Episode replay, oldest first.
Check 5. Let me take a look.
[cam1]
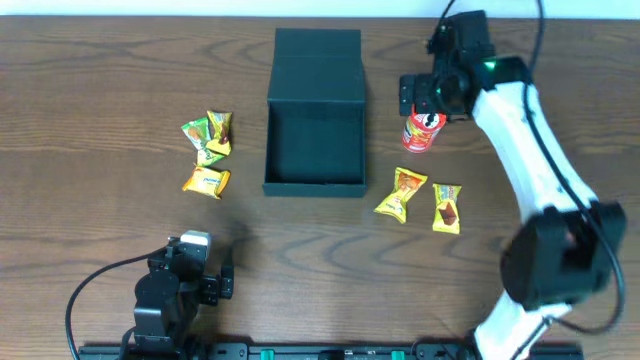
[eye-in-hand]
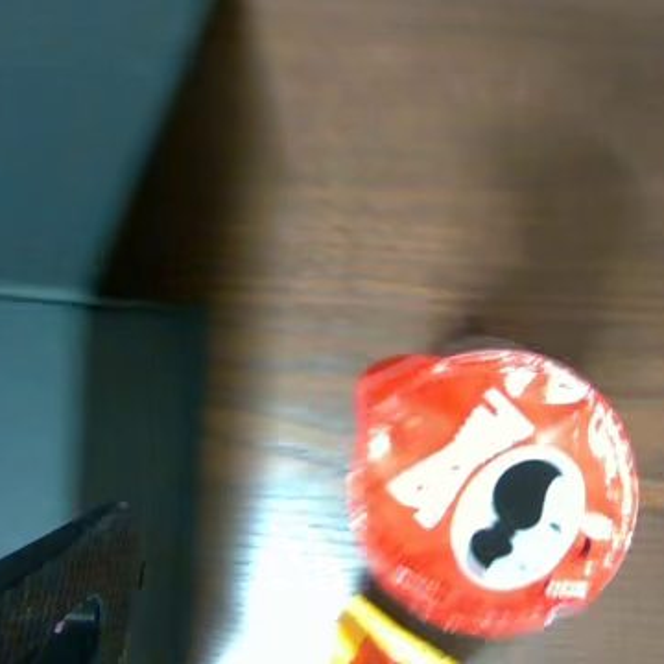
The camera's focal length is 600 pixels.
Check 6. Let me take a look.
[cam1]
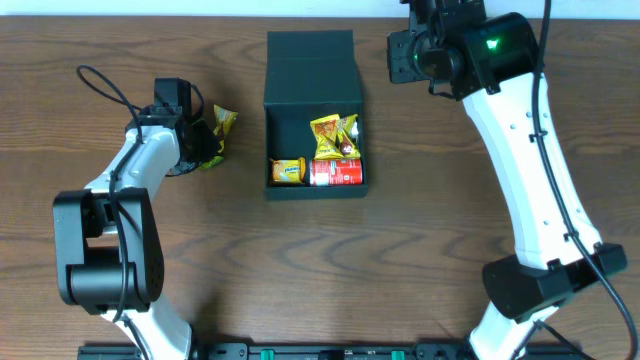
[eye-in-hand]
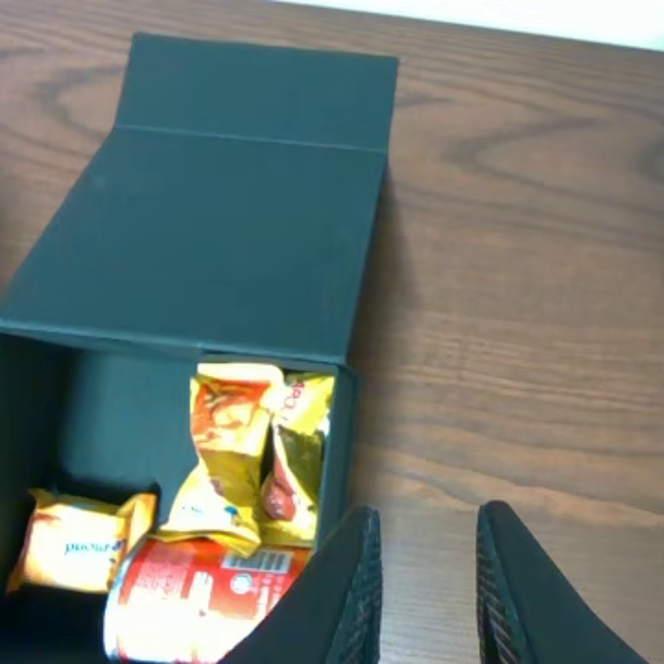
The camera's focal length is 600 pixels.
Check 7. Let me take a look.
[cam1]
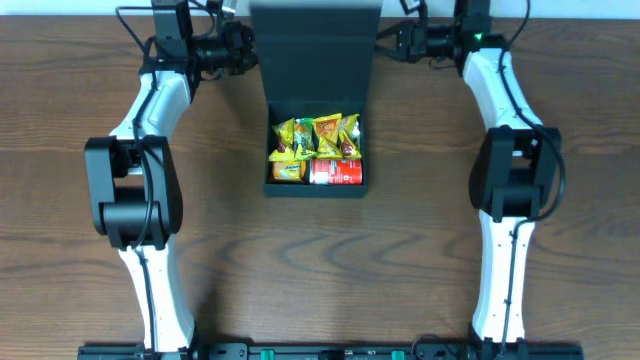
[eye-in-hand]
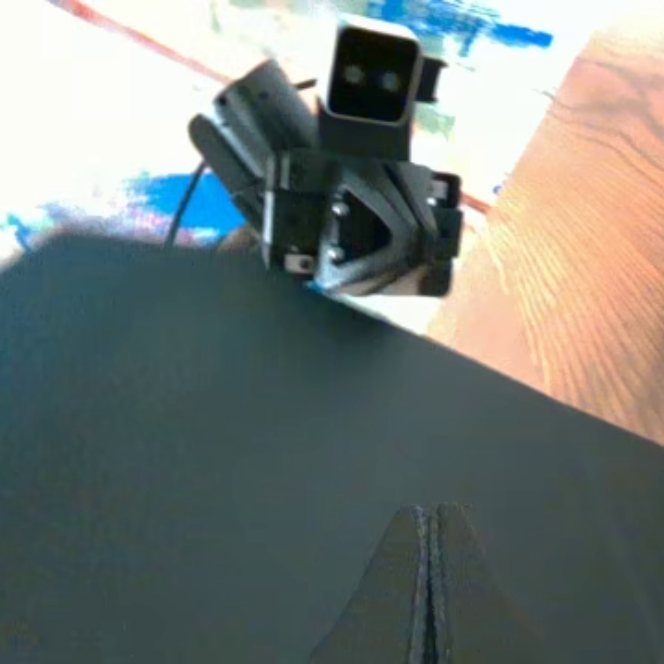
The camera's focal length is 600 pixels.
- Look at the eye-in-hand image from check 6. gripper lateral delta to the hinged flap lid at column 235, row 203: Left: 4.9 inches
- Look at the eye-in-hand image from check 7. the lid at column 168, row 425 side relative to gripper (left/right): Left
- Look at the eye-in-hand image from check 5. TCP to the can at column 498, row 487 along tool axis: 1.7 inches
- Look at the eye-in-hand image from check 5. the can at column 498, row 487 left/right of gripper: Right
